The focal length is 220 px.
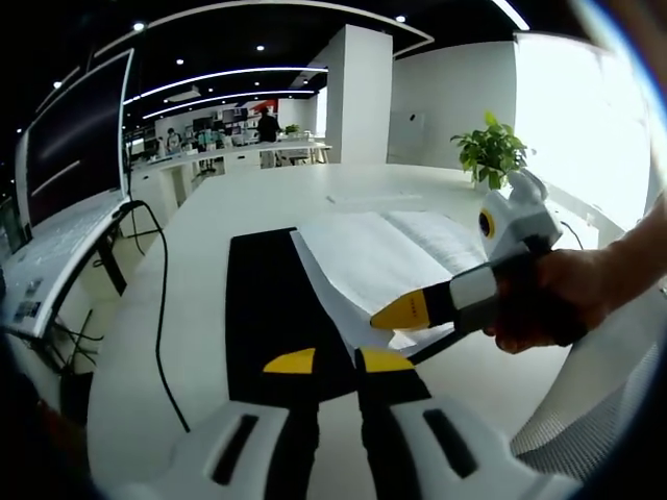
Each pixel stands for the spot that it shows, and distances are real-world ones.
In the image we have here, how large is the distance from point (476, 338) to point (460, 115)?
3.103m

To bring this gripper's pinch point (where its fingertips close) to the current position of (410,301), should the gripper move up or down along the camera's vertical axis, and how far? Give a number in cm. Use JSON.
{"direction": "up", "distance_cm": 2.1}

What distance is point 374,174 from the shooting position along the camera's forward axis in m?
0.894

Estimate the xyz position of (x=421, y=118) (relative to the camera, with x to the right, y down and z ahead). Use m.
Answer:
(1.287, -1.985, 2.702)

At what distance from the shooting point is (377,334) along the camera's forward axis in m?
0.208

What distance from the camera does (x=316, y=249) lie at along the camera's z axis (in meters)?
0.350

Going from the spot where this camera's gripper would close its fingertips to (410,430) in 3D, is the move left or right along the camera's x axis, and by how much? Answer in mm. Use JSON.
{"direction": "right", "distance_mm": 17}

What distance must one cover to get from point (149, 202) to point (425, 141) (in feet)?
12.363

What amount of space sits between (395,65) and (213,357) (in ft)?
15.398

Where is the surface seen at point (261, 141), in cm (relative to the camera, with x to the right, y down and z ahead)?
(-154.4, -223.7, 394.2)

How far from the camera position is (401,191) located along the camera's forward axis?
0.687 m

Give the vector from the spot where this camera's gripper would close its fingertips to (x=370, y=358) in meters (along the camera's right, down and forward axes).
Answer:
(0.012, -0.008, -0.024)

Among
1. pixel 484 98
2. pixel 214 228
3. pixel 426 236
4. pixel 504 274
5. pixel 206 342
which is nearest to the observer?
pixel 504 274

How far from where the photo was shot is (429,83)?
2427 mm

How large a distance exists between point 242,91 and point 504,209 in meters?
7.197

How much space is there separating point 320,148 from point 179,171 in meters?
1.965

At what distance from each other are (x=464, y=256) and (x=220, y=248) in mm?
419

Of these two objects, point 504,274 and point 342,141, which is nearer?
point 504,274

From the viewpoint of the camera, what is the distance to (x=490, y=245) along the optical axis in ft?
0.531

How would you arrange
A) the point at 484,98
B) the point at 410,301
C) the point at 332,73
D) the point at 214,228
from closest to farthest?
the point at 410,301
the point at 214,228
the point at 484,98
the point at 332,73

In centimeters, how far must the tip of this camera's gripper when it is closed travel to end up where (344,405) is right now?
7.5

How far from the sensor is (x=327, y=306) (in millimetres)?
244

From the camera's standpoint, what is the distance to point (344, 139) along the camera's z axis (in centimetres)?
263.5

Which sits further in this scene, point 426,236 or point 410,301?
point 426,236

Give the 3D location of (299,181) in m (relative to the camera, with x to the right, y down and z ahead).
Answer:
(-0.128, -0.240, 0.741)

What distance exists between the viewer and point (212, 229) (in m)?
0.414

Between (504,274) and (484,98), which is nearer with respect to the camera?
(504,274)
